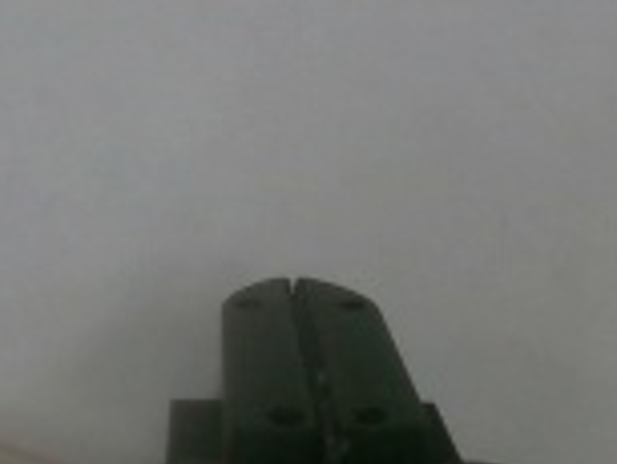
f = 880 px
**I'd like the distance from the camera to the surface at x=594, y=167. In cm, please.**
Close to 13.8 cm.

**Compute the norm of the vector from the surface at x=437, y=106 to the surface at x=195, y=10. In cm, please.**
Looks like 3.8 cm.

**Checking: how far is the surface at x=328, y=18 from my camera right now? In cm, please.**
Close to 13.4 cm.

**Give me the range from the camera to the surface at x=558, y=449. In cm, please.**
Depth: 11.8 cm.

